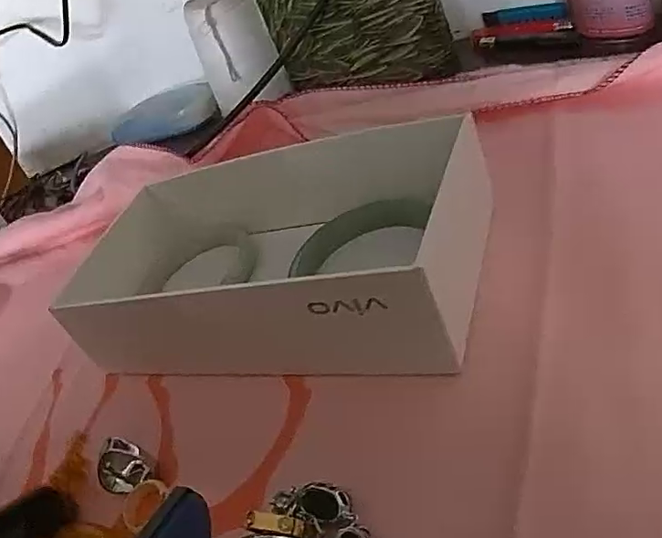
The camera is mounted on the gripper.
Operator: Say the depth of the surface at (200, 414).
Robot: 21.5 cm
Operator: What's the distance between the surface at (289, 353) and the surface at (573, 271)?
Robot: 10.6 cm
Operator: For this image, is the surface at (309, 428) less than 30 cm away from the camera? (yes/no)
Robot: yes
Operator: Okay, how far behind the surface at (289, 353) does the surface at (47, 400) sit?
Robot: 7.6 cm
